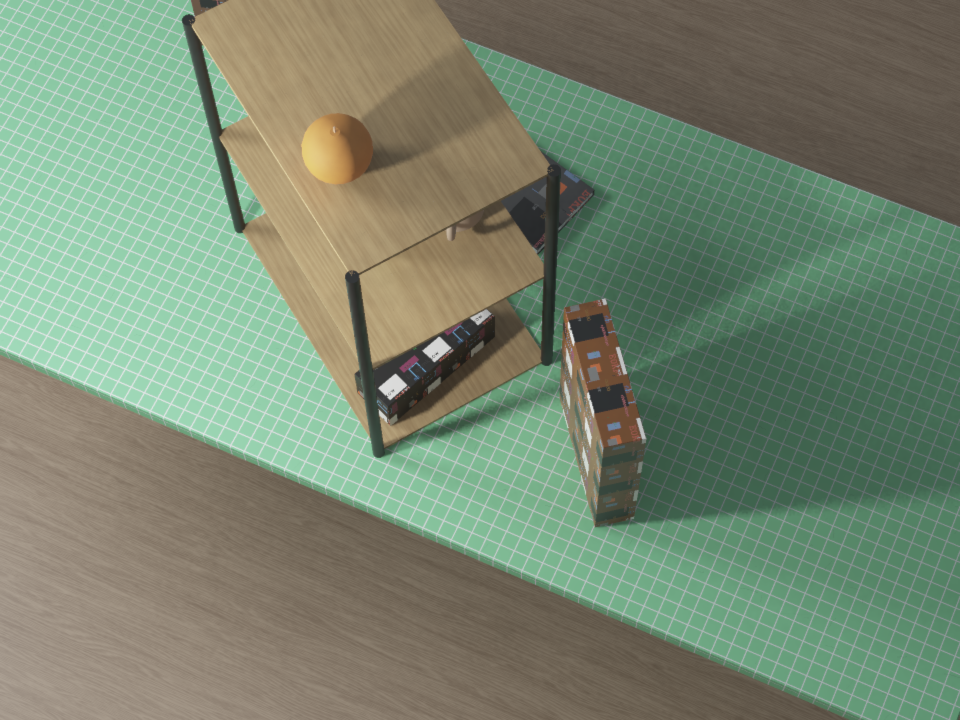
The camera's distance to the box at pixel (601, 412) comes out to 2.62 m.
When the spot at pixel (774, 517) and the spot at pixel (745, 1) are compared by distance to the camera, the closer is the spot at pixel (774, 517).
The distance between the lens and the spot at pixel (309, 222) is 2.76 m.
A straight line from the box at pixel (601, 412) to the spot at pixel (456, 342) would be 0.35 m long.
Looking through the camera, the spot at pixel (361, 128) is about 2.43 m away.
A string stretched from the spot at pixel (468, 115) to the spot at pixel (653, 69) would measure 1.80 m.
